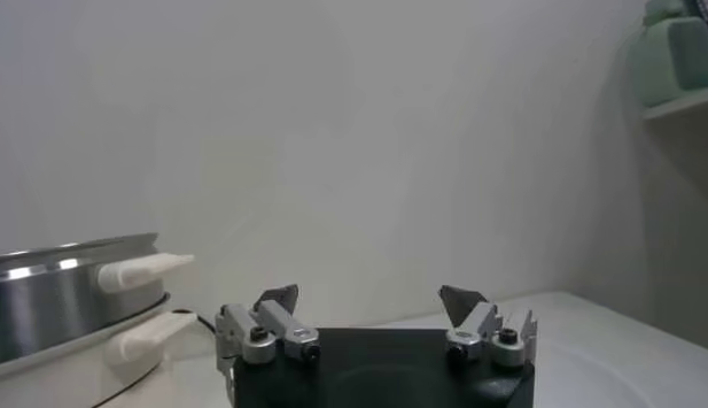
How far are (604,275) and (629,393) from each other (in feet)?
1.47

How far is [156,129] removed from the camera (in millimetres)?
670

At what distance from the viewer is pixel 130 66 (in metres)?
0.68

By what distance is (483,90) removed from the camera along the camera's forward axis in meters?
0.69

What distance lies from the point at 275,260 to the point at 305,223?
8.2 centimetres

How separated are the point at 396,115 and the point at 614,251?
0.47 meters

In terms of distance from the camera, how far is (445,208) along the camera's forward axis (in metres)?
0.68

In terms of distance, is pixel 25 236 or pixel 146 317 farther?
pixel 25 236

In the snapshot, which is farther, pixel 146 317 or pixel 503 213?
pixel 503 213

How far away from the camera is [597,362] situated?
0.37 meters

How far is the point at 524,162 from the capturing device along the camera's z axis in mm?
687

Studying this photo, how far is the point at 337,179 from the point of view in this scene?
2.199ft

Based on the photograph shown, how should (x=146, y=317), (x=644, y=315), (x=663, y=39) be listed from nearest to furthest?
(x=146, y=317)
(x=663, y=39)
(x=644, y=315)

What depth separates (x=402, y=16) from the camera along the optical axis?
68.2cm

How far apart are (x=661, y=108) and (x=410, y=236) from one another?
19.43 inches

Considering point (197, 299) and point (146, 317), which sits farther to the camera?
point (197, 299)

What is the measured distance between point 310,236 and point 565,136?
1.628ft

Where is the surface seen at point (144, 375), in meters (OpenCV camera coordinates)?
(-0.193, 0.157, 0.345)

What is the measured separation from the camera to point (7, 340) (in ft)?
0.84

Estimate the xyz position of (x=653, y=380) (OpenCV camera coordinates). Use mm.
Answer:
(289, 170, 363)

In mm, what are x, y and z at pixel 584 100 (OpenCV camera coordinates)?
(423, -189, 695)

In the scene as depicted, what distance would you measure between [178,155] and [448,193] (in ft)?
1.58

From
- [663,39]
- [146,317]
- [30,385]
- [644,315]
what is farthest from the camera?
[644,315]
